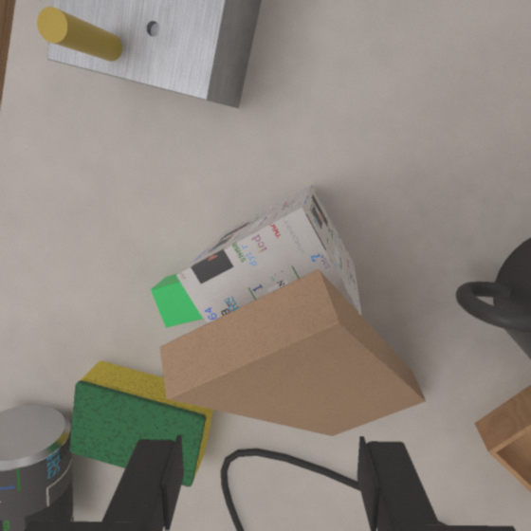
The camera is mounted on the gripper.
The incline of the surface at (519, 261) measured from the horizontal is 90 deg.
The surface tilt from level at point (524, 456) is 1 deg.
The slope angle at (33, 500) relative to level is 48 deg.
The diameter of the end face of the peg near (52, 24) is 0.013 metres.
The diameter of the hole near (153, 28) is 0.007 metres.
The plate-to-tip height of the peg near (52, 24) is 0.047 metres.
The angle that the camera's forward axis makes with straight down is 19 deg.
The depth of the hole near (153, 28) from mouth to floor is 0.005 metres.
